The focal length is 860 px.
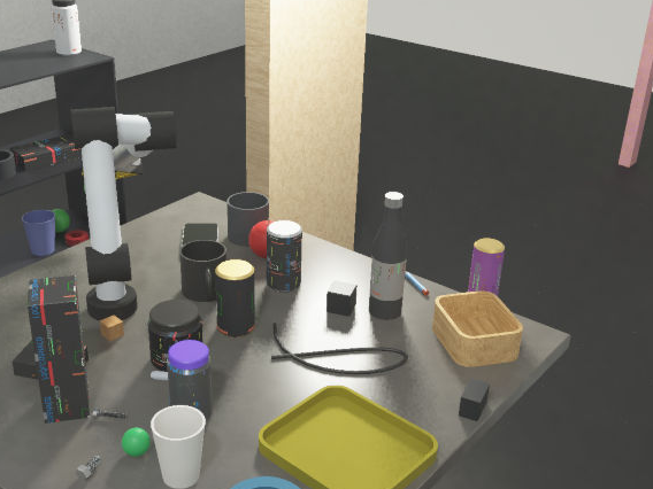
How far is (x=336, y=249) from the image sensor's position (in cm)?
178.3

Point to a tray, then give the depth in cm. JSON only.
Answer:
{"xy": [348, 449], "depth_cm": 123.9}

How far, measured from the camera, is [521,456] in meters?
2.451

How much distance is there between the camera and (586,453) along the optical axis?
2472mm

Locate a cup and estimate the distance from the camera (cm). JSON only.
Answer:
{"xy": [178, 451], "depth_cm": 111.7}

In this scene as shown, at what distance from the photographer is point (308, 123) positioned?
2.955 metres

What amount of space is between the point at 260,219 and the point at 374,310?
34.8 cm

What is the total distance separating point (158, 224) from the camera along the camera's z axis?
1857 millimetres

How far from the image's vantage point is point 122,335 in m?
1.473

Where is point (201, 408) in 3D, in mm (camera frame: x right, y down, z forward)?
(-183, 241, 1259)

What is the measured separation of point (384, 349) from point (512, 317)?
221 mm

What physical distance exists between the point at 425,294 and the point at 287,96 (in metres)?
1.357

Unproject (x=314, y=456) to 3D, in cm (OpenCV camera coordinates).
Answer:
(-1.7, 30.0, 122.3)

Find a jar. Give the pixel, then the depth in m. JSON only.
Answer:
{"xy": [171, 328], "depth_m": 1.342}

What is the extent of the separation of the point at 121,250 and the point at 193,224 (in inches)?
14.70

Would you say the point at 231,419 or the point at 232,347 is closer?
the point at 231,419

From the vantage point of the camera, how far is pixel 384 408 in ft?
4.260

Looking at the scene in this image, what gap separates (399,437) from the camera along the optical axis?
4.154ft
